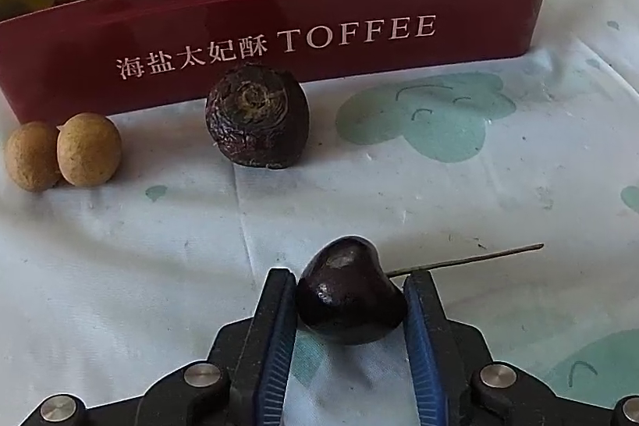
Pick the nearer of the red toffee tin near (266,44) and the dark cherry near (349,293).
The dark cherry
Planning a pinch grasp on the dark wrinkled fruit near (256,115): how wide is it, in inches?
1.3 in
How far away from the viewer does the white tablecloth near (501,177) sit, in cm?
15.8 cm
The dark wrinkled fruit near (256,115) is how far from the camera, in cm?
14.9 cm
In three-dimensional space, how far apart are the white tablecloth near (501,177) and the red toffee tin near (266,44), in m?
0.096 m
